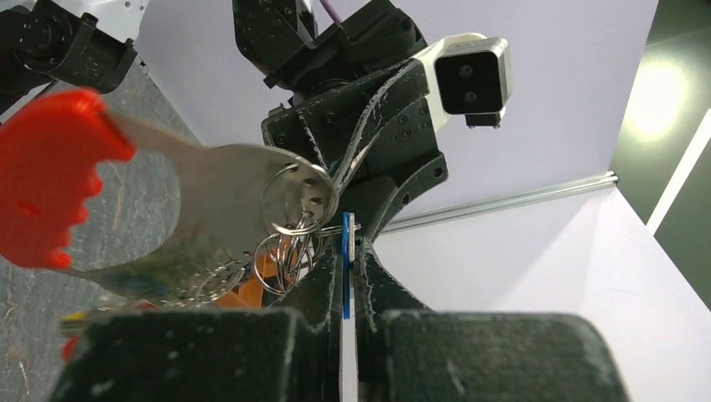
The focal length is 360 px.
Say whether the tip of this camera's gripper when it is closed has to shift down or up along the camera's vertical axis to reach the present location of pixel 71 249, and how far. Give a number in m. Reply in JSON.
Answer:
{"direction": "down", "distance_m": 0.042}

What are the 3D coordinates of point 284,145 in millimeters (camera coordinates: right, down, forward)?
(-39, -32, 203)

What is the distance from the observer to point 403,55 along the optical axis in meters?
0.28

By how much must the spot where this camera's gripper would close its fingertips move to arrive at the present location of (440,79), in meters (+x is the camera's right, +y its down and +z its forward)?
(0.060, -0.099, 0.092)

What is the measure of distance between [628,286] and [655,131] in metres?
2.20

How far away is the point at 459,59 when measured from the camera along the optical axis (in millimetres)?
228

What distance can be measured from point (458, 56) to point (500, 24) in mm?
557

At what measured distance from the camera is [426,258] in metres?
0.99

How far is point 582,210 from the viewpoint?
94.4 centimetres

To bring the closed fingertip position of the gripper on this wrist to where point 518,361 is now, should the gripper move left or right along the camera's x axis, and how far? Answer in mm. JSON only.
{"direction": "right", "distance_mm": 16}

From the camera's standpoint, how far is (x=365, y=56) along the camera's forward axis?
0.28 meters

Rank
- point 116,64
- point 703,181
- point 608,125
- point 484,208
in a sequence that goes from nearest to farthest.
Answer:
1. point 116,64
2. point 608,125
3. point 484,208
4. point 703,181

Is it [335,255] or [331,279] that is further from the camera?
[335,255]

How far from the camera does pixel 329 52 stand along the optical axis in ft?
0.96

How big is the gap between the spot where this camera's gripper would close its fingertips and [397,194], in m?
0.08

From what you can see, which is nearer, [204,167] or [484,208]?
[204,167]

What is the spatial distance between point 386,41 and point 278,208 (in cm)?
19.2

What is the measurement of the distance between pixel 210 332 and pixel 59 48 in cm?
44.5

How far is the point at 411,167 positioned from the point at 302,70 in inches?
5.27

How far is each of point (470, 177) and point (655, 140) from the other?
2.27m

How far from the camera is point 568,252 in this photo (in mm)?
882

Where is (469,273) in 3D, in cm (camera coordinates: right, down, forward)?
(29.6, 18.1, 92.2)

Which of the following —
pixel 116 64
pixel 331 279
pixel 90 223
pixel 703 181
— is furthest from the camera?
pixel 703 181

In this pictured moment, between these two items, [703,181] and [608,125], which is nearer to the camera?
[608,125]

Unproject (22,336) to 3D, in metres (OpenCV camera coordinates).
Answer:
(-0.339, 0.137, 0.368)

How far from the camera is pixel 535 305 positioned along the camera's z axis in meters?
0.82

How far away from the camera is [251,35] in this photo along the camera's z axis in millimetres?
295
